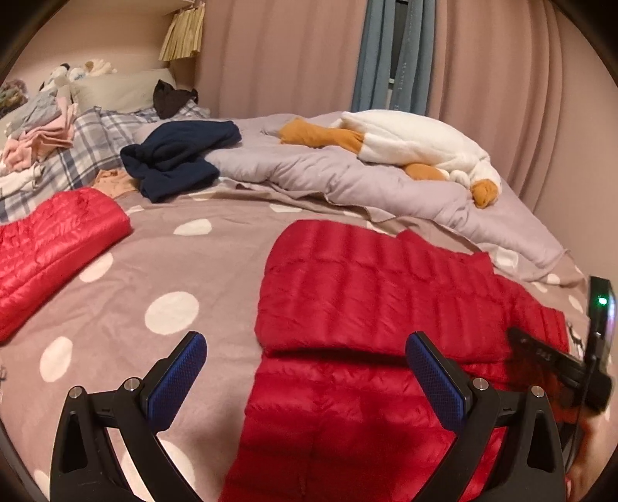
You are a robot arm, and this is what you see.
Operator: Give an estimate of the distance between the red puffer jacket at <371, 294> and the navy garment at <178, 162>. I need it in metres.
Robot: Straight line: 0.569 metres.
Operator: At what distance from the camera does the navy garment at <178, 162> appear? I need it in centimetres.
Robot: Estimated at 50.7 centimetres.
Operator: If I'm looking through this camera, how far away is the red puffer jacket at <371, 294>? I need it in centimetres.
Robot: I'd estimate 21.6 centimetres.
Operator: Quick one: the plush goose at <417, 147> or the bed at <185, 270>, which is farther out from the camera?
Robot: The plush goose is farther.
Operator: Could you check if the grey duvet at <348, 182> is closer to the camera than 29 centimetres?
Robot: Nope
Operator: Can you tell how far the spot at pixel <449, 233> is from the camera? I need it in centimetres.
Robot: The depth is 41.7 centimetres.
